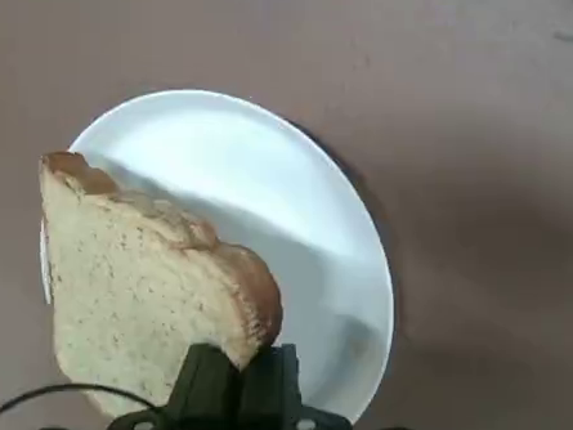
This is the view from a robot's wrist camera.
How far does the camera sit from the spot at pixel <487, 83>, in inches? 7.4
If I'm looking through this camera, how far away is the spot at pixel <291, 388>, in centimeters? 12.1
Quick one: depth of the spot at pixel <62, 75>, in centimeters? 25.6
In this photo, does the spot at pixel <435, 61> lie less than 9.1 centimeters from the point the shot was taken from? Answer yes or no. No.
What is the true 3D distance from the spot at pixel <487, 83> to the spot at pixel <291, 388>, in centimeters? 13.6
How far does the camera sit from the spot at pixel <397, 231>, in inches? 8.3
